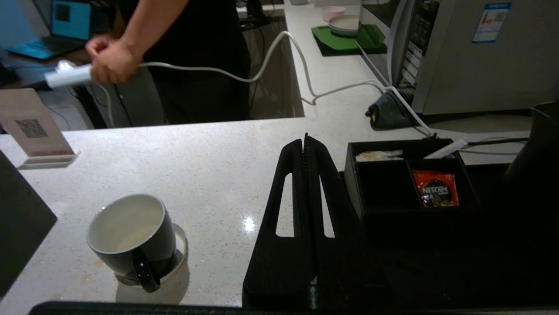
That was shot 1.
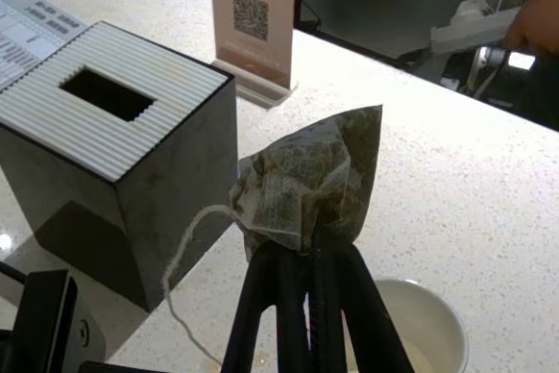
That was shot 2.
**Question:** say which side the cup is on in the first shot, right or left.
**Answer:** left

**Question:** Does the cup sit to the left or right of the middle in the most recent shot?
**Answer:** right

